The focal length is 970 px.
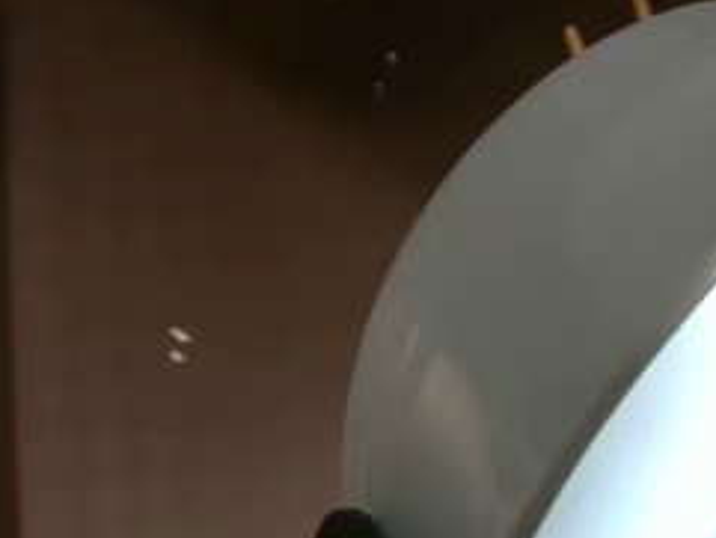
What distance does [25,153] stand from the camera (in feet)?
1.135

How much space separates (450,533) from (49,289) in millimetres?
283

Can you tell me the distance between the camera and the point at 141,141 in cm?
35.2

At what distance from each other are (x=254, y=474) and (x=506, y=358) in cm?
26.5

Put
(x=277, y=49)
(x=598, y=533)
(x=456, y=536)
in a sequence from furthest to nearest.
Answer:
1. (x=277, y=49)
2. (x=598, y=533)
3. (x=456, y=536)

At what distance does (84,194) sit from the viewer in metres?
0.346

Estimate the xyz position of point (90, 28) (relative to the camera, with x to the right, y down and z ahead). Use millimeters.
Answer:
(-97, -88, 355)

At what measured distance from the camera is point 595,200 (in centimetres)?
9.0

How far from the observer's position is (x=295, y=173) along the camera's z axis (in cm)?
35.6

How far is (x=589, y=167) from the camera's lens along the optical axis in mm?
94

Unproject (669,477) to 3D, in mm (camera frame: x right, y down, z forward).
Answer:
(51, 34, 156)

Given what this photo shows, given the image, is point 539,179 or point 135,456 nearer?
point 539,179

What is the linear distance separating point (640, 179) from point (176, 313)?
0.273 metres

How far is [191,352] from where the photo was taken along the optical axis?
34.3 cm

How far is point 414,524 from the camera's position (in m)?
0.088

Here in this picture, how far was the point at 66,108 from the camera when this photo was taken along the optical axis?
0.350 metres

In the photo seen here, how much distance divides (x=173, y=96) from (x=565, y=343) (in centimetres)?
29.6

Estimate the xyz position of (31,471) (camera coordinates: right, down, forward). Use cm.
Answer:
(-10.7, 6.6, 33.1)

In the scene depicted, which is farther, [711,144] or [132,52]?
[132,52]

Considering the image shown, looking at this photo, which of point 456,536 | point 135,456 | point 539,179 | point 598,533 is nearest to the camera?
point 456,536

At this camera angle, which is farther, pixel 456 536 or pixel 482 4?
pixel 482 4

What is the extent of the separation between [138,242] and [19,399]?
0.214 feet

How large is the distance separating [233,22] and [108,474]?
0.549ft
